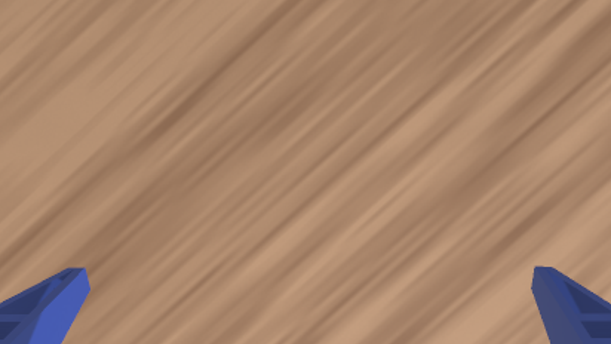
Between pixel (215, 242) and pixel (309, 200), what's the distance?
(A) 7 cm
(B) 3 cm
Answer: B
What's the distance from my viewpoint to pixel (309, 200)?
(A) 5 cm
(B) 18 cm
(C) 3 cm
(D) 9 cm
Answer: B
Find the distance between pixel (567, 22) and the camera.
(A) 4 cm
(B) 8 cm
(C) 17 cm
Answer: C
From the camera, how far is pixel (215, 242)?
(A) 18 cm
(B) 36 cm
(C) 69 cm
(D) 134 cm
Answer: A
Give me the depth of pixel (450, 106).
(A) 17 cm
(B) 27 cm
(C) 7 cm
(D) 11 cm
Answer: A
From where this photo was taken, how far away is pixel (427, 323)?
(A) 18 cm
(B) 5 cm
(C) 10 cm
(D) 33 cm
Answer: A
